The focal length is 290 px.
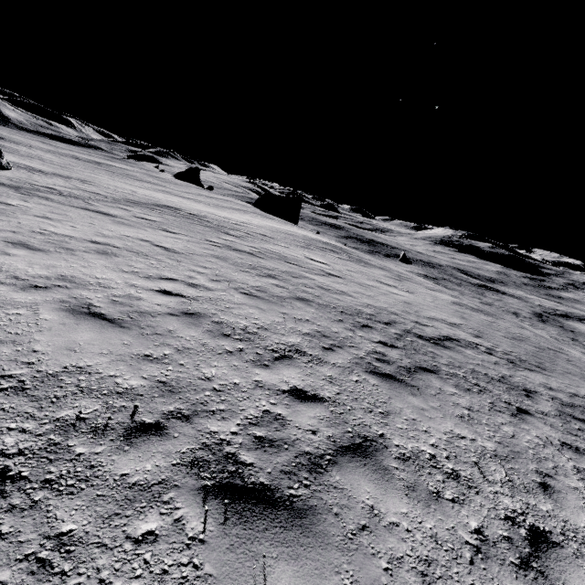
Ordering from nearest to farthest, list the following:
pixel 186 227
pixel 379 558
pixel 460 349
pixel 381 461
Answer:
pixel 379 558, pixel 381 461, pixel 460 349, pixel 186 227

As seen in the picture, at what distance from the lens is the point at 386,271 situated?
84.5 ft

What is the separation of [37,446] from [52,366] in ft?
4.17

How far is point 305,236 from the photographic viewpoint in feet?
110

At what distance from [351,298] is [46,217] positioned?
1153 centimetres

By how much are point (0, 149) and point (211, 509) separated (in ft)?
91.9

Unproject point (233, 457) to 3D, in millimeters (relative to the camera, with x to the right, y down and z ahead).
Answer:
(-662, 1852, 3283)

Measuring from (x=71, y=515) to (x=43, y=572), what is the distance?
0.38 metres

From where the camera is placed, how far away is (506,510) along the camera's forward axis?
3.78 meters

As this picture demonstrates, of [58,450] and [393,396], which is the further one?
[393,396]

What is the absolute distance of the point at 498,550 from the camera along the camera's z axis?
10.5 ft

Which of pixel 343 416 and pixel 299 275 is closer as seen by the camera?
pixel 343 416

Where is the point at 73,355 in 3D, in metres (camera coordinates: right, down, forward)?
(-3.03, 0.87, 4.04)

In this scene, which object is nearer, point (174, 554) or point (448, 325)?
point (174, 554)

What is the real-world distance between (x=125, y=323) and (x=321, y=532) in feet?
14.3

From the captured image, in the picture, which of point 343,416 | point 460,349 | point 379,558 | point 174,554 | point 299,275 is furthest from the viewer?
point 299,275

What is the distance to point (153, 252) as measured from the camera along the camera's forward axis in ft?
32.0

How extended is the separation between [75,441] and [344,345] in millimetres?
5421

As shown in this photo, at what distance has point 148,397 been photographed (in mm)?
3740

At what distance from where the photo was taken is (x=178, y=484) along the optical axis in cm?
282

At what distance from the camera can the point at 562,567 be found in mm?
3244

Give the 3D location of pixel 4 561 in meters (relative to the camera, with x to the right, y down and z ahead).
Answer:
(-1.97, 1.84, 2.00)

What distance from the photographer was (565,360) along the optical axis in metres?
14.2
